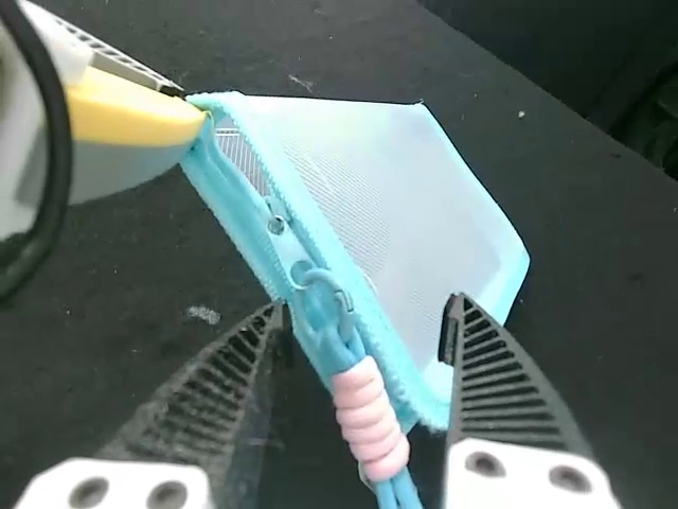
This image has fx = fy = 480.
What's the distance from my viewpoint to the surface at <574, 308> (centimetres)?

About 28.2 centimetres.

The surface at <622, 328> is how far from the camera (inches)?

Maybe 11.0 inches.

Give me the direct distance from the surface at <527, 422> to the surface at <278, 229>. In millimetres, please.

100 millimetres or so.

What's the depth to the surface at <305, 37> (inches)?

15.9 inches, roughly.

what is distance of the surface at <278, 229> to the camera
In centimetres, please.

About 15.9 centimetres.

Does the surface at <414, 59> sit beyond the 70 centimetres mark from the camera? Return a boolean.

false

